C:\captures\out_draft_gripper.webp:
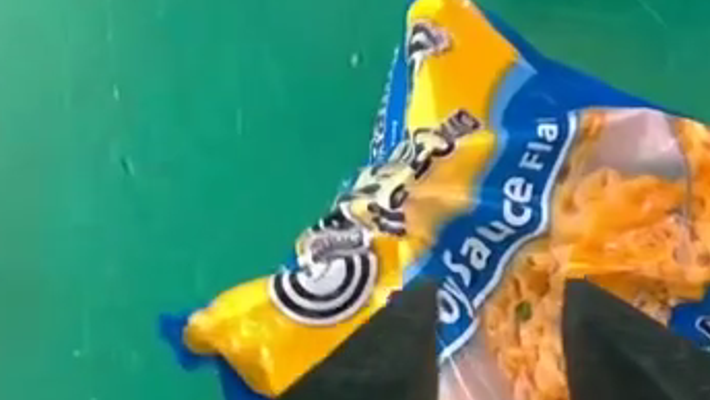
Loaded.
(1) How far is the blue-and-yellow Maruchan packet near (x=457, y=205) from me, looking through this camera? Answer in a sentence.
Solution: Along the camera's viewing axis, the blue-and-yellow Maruchan packet near (x=457, y=205) is 143 millimeters out.
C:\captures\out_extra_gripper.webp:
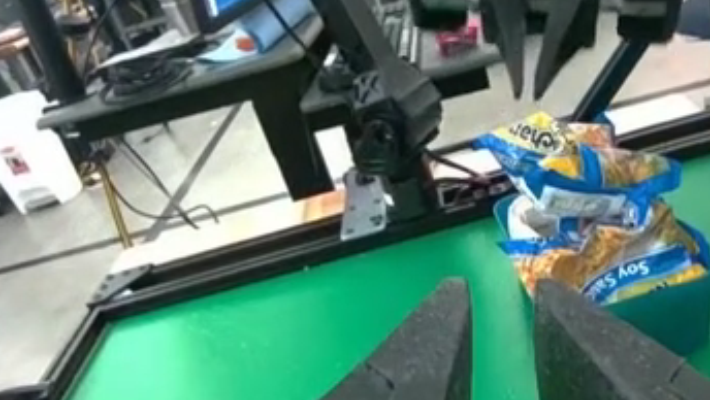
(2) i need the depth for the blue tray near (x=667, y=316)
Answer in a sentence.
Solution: The blue tray near (x=667, y=316) appears at a camera distance of 428 millimeters.
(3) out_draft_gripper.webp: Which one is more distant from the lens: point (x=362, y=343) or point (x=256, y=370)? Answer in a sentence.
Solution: Ranking point (x=362, y=343) and point (x=256, y=370) by depth, the farther comes out as point (x=256, y=370).
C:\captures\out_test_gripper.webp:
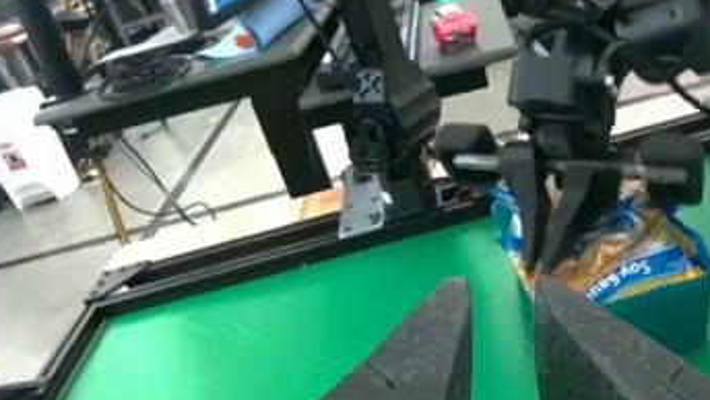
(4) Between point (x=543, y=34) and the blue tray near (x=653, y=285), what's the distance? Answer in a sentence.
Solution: A straight line from point (x=543, y=34) to the blue tray near (x=653, y=285) would be 184 millimeters long.
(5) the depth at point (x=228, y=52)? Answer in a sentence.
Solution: The camera sees point (x=228, y=52) at a depth of 1100 millimeters.
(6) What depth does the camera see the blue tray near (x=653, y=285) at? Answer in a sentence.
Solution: The depth of the blue tray near (x=653, y=285) is 417 millimeters.
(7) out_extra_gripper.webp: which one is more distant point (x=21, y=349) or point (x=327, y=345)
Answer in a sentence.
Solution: For point (x=21, y=349) versus point (x=327, y=345), the deeper object is point (x=21, y=349).
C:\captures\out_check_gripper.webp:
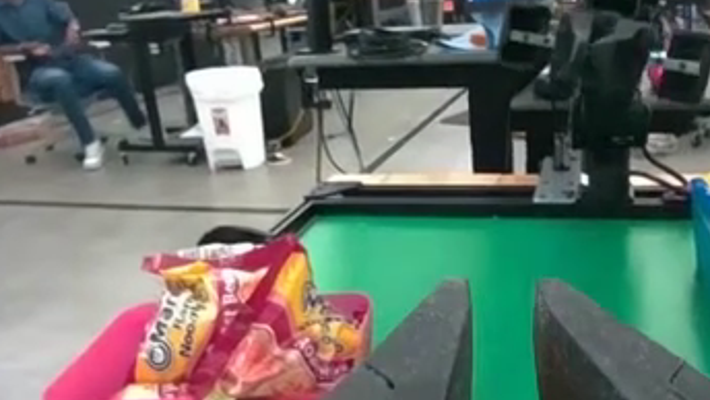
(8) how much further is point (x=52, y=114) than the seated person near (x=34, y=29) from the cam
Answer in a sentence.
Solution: Depth-wise, point (x=52, y=114) exceeds the seated person near (x=34, y=29) by 1199 millimeters.
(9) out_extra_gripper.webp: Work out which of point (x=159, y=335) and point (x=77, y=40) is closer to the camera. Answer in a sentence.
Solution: Looking at point (x=159, y=335) and point (x=77, y=40), the camera sits closer to point (x=159, y=335).
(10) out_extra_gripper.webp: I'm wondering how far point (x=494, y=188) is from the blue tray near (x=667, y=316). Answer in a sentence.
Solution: The blue tray near (x=667, y=316) and point (x=494, y=188) are 307 millimeters apart.
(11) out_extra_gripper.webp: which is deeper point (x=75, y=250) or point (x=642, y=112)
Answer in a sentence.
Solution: Seen from the camera, of point (x=75, y=250) and point (x=642, y=112) the further one is point (x=75, y=250).
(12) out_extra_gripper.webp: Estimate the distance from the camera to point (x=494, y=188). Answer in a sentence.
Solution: Seen from the camera, point (x=494, y=188) lies at a depth of 715 millimeters.
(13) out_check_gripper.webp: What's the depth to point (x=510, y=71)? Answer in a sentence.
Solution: The distance from the camera to point (x=510, y=71) is 1130 millimeters.
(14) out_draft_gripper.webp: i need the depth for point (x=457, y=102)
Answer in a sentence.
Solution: Point (x=457, y=102) has a depth from the camera of 154 millimeters.
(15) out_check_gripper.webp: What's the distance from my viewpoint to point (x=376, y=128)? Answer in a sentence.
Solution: Measured from the camera, point (x=376, y=128) is 4579 millimeters away.
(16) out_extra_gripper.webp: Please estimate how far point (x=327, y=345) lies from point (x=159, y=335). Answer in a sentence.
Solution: The vector from point (x=327, y=345) to point (x=159, y=335) has a length of 205 millimeters.
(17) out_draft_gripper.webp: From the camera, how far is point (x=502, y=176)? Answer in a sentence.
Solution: Judging by eye, point (x=502, y=176) is 143 millimeters from the camera.
